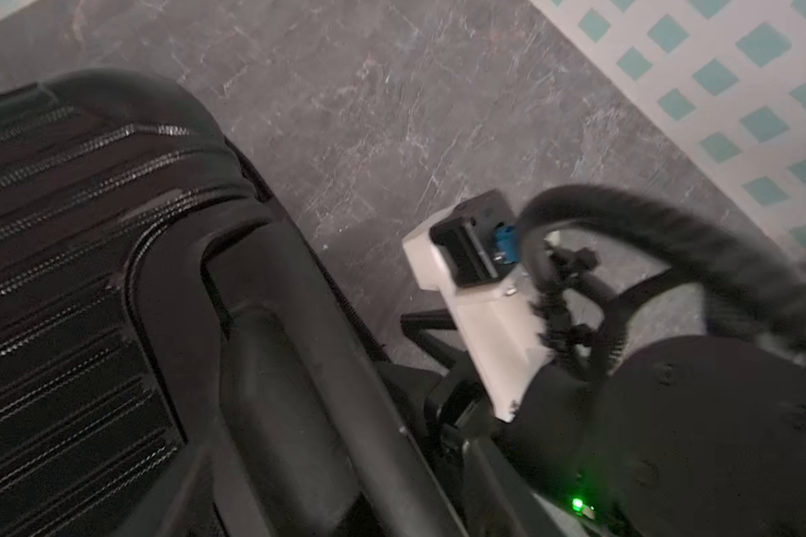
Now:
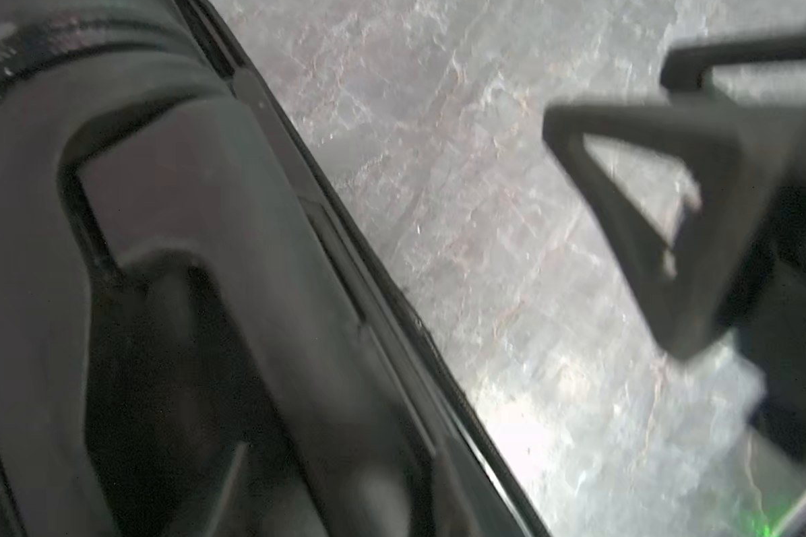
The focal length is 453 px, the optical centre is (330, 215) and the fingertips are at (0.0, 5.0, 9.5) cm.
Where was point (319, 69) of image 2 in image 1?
[337, 178]
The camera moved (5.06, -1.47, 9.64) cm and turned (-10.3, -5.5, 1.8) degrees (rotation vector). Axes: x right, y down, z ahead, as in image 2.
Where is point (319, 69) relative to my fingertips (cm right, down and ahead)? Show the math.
Same point in image 1: (337, 178)
Lens distortion: small
With the camera's turn undone = (337, 178) rotated by (10.3, 5.5, -1.8) degrees = (379, 92)
Parallax in x = 379 - 319 = 60 px
Pixels from centre = 379 - 330 = 49 px
Depth = (focal length × move right - pixels from centre × move ahead) / parallax = (453 × 5.06 - 49 × 9.64) / 60 = (2292.18 - 472.36) / 60 = 1819.82 / 60 = 30.3 cm
Right of the camera ≈ -0.8 cm
Down from the camera ≈ -9.1 cm
From the fingertips = (right, down, depth) - fingertips = (-0.8, -9.1, 30.3) - (0.0, 5.0, 9.5) = (-0.8, -14.1, 20.8) cm
Would closing now pinch that exact spot? no
